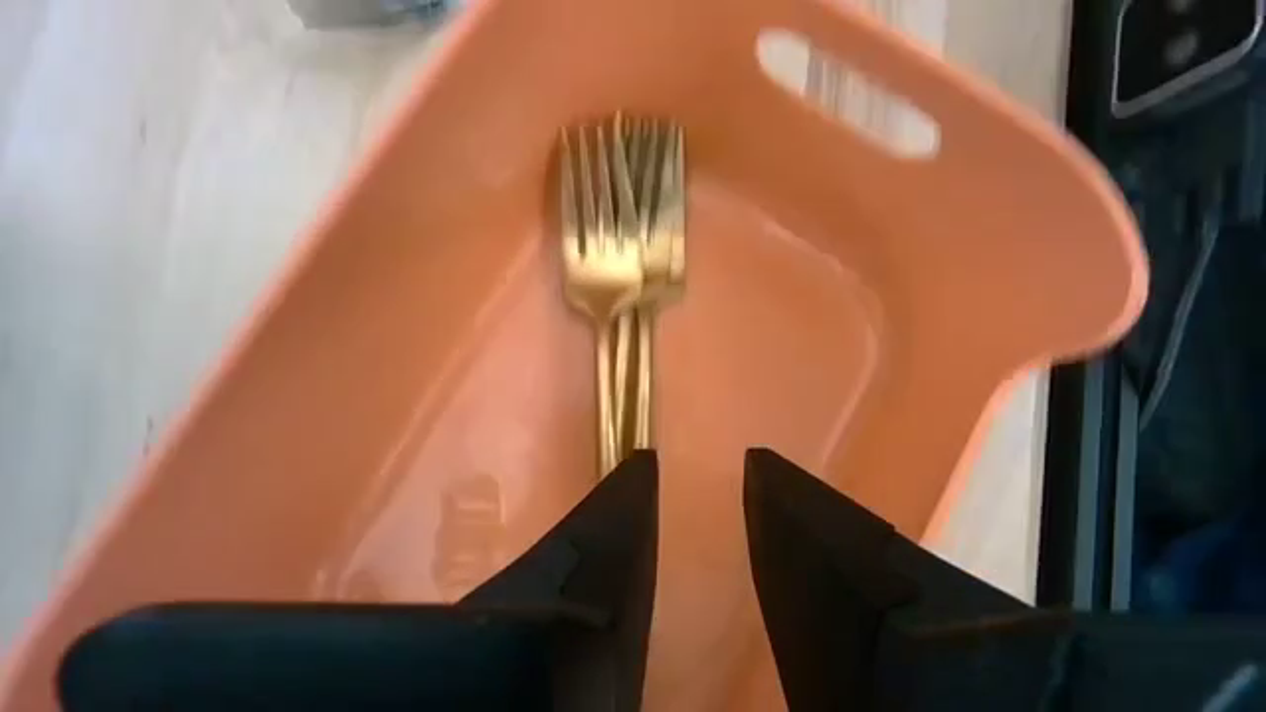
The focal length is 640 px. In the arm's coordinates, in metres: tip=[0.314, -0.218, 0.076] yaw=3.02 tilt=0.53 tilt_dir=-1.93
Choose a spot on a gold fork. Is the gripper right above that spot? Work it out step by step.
Gold fork: pixel (600, 224)
Going straight down, the gripper lands at: (637, 471)
Gap right in the image ≈ -0.012 m
Gap up in the image ≈ 0.069 m
Image right, in the arm's axes = (cos(yaw), sin(yaw)) = (cos(3.02), sin(3.02)) = (-0.993, 0.121)
Image up, in the arm's axes = (-sin(yaw), cos(yaw)) = (-0.121, -0.993)
Move = gap right × image right + gap up × image up = -0.012 × (-0.993, 0.121) + 0.069 × (-0.121, -0.993) = (0.004, -0.070) m
Target = tip + move = (0.314, -0.218) + (0.004, -0.070) = (0.318, -0.288) m
Distance to move = √(0.004² + (-0.070)²) = 0.070 m
Lined up (within 0.02 m)? 0.070 ≥ 0.02, so no
